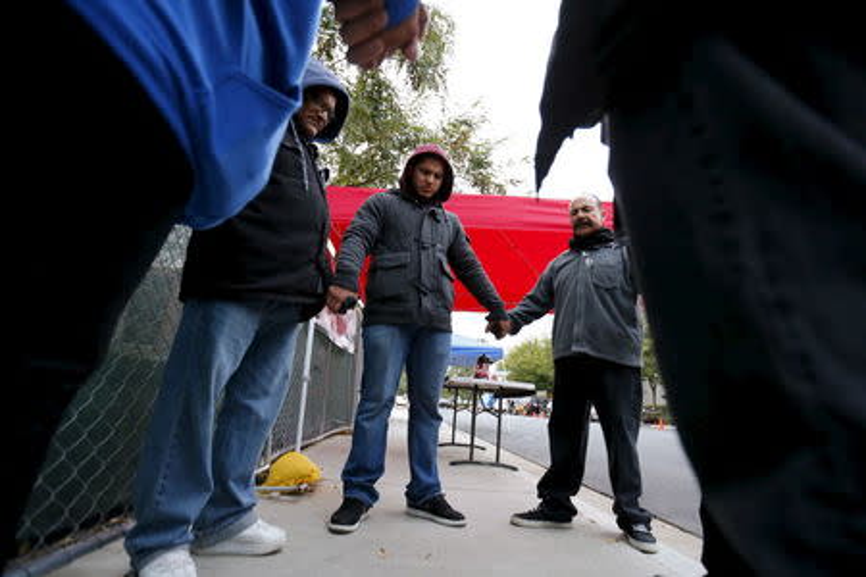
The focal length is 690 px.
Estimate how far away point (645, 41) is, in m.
1.097
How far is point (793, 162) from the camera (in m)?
1.008
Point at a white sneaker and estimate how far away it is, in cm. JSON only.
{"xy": [247, 543], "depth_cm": 229.4}
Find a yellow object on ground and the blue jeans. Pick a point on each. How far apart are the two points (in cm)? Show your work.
Yellow object on ground: at (293, 472), depth ≈ 327.8 cm
Blue jeans: at (212, 424), depth ≈ 211.6 cm
Offset in the image plane ≈ 45.4 cm
Depth offset = 327.8 - 211.6 = 116.2 cm
Straight-line distance = sqrt(offset in the image plane^2 + depth offset^2) = sqrt(45.4^2 + 116.2^2) = 124.8 cm
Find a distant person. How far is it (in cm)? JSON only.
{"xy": [405, 329], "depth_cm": 306.4}
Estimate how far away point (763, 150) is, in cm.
102.0
